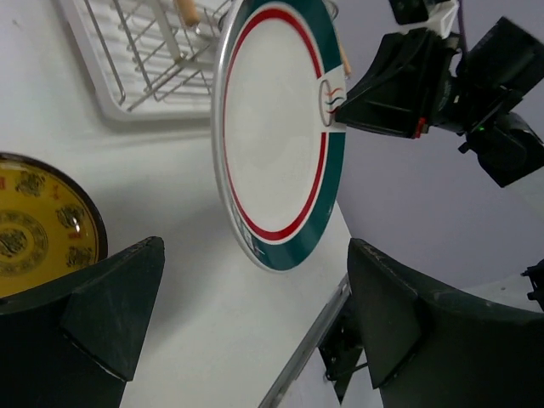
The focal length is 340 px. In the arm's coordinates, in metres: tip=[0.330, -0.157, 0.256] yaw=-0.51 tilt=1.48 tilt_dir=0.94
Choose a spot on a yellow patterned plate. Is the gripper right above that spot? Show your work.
Yellow patterned plate: at (53, 237)
Spot straight below the gripper: (37, 317)
Error right in the picture ≈ -0.014 m (measured in the arm's xy plane; from this camera angle, the point appears right of the landing spot)
Error up in the picture ≈ 0.066 m
Picture right, in the arm's axes = (cos(yaw), sin(yaw)) = (cos(-0.51), sin(-0.51)) = (0.873, -0.488)
Picture up, in the arm's axes = (-sin(yaw), cos(yaw)) = (0.488, 0.873)
Move = error right × picture right + error up × picture up = -0.014 × (0.873, -0.488) + 0.066 × (0.488, 0.873) = (0.020, 0.064) m
Goal = tip + move = (0.330, -0.157) + (0.020, 0.064) = (0.350, -0.093) m
Distance to move = √(0.020² + 0.064²) = 0.067 m
Lined up (within 0.02 m)? 0.067 ≥ 0.02, so no
